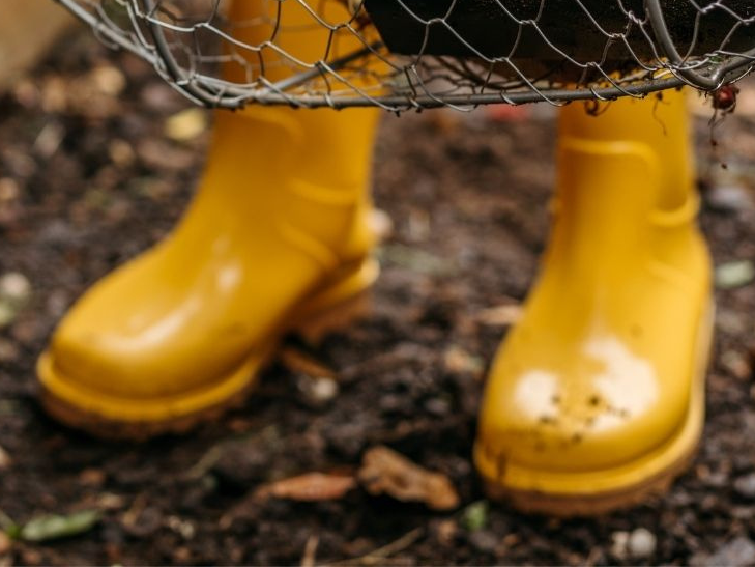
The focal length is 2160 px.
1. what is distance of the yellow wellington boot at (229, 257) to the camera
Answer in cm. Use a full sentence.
Measured from the camera, the yellow wellington boot at (229, 257) is 114.8 centimetres away.
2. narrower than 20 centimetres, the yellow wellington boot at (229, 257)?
Yes
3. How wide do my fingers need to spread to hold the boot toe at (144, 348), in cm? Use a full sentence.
The boot toe at (144, 348) is approximately 11.0 centimetres in width.
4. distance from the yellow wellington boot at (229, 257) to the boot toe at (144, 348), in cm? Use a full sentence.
The segment joining the yellow wellington boot at (229, 257) and the boot toe at (144, 348) has a length of 6.9 centimetres.
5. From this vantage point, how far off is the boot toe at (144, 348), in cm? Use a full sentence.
The boot toe at (144, 348) lies at roughly 111.7 centimetres from the camera.
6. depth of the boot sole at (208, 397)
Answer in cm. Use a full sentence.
The z-distance from the camera to the boot sole at (208, 397) is 113.9 centimetres.
